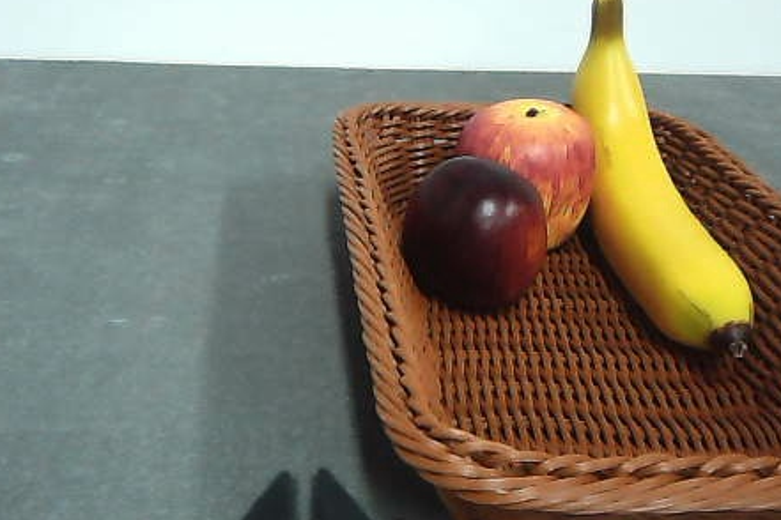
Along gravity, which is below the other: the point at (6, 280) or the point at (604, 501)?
the point at (6, 280)
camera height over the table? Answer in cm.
approx. 20.7cm
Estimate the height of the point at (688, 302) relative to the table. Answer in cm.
approx. 3.9cm
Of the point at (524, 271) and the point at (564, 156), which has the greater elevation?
the point at (564, 156)
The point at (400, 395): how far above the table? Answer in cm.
approx. 6.1cm
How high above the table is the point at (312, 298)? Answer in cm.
approx. 0.0cm
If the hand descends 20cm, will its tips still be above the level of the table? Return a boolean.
false
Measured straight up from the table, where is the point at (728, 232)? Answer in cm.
approx. 4.3cm
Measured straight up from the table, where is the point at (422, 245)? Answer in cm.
approx. 4.1cm
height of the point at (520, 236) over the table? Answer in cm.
approx. 5.2cm
